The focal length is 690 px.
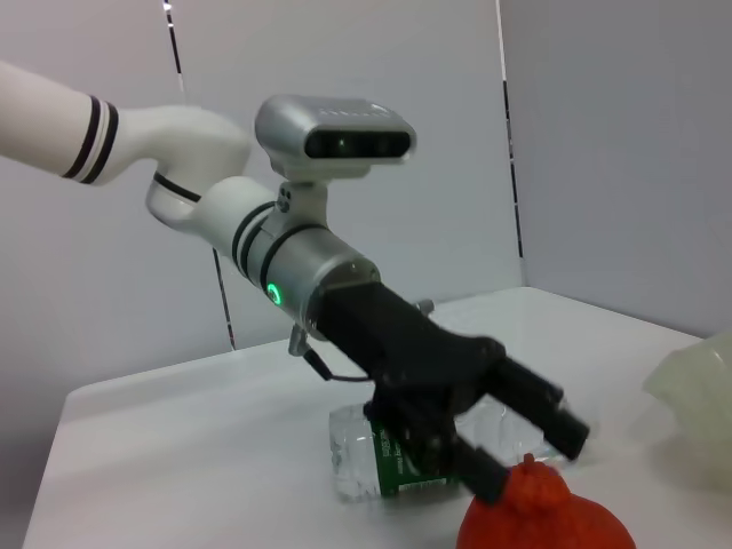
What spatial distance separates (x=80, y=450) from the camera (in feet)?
2.018

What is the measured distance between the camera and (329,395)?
66.0 centimetres

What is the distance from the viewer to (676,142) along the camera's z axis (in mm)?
650

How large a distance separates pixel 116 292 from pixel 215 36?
1.060 ft

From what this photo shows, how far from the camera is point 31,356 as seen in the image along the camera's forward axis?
807 mm

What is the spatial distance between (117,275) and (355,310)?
1.774ft

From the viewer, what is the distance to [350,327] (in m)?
0.372

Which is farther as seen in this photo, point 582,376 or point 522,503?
point 582,376

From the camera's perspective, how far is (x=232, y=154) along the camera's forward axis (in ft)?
1.669

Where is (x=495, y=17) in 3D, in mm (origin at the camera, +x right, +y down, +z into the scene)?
(155, -329, 887)

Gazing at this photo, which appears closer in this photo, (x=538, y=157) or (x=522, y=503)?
(x=522, y=503)

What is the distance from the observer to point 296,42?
833mm

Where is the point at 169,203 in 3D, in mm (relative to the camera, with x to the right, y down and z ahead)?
(-147, -53, 501)

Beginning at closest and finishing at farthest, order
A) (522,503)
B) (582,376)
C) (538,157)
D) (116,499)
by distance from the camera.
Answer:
1. (522,503)
2. (116,499)
3. (582,376)
4. (538,157)

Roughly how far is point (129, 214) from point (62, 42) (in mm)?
199

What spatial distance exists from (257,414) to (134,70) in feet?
1.402

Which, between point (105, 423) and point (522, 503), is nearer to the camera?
point (522, 503)

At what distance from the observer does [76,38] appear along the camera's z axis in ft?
2.527

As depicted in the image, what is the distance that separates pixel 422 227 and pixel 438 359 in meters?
0.584

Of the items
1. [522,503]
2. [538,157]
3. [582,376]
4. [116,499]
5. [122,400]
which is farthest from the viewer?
[538,157]

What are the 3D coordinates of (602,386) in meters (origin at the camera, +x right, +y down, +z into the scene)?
(0.195, 0.094, 0.594)

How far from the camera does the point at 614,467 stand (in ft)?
1.508

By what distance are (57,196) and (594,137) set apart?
1.980 ft
